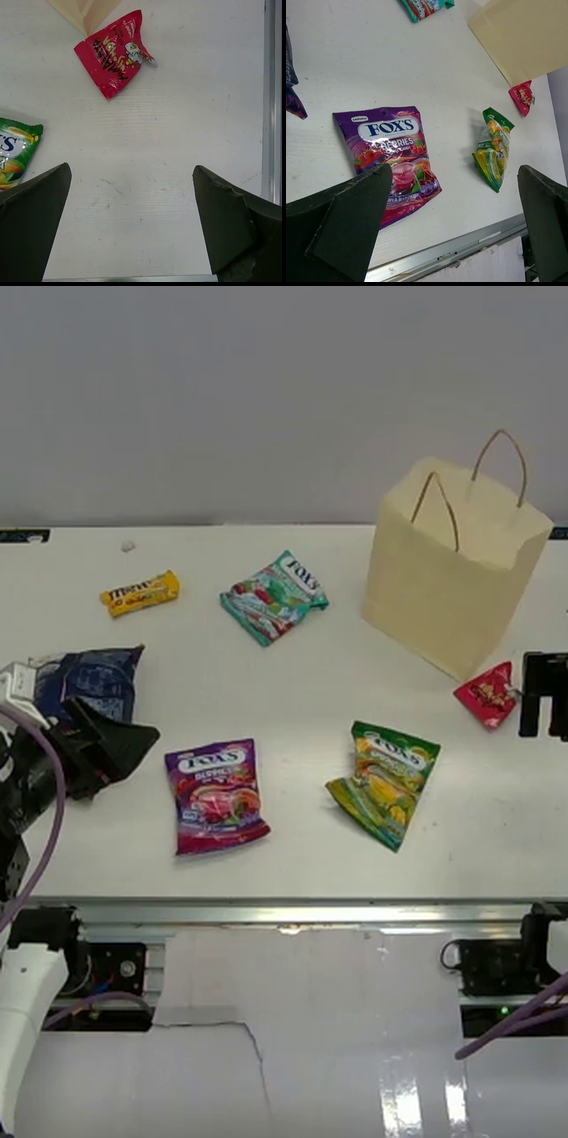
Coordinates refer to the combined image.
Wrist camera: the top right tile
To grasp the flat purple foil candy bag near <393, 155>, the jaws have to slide left.
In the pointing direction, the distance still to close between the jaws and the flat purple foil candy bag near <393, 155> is 12 cm.
